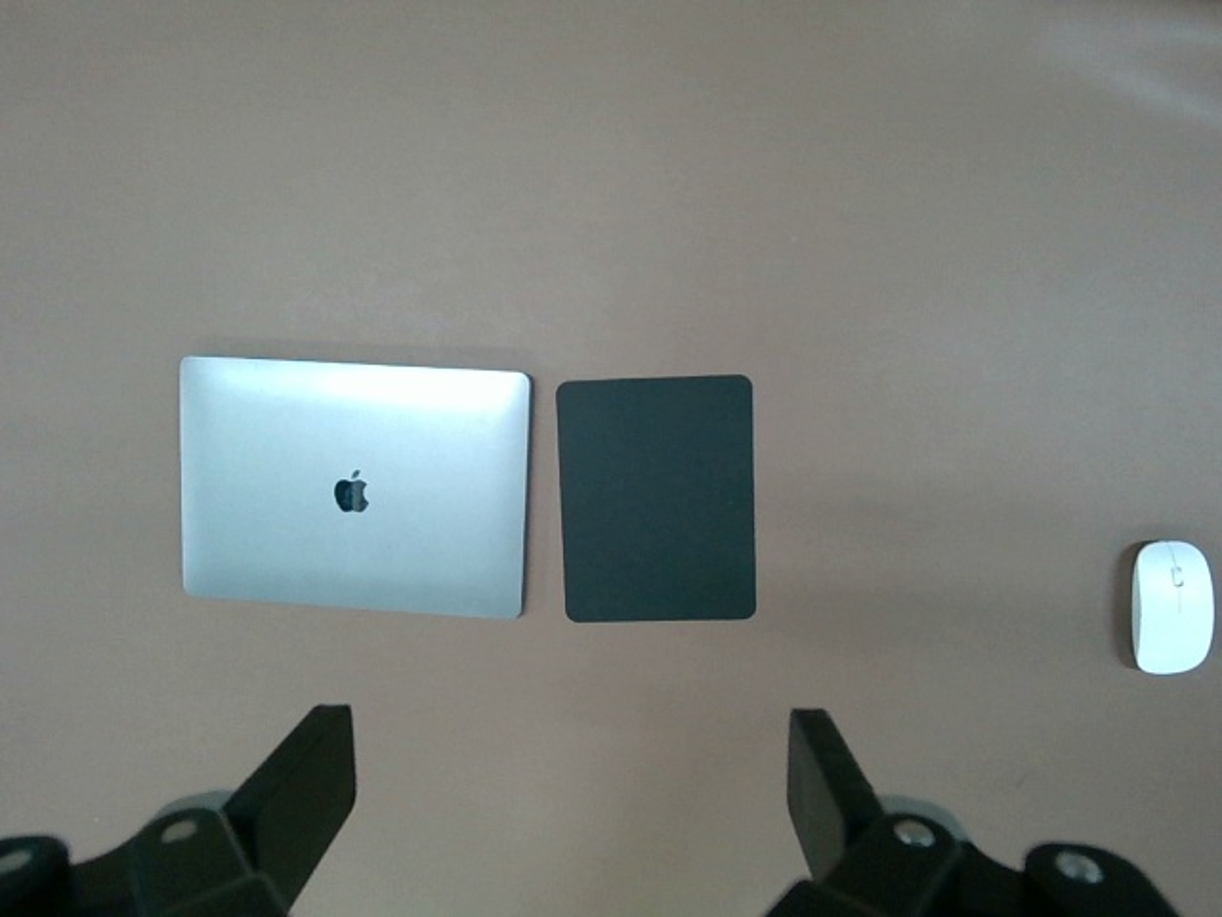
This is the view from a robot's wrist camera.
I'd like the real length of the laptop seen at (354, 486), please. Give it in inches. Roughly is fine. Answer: ~12 in
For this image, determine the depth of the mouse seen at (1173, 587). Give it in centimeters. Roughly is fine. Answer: ~59 cm
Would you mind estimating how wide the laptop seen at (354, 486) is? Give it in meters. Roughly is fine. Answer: ~0.21 m
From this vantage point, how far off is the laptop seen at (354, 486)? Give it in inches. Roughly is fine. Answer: ~25 in
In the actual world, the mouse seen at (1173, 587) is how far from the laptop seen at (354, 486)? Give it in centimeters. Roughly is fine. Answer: ~68 cm
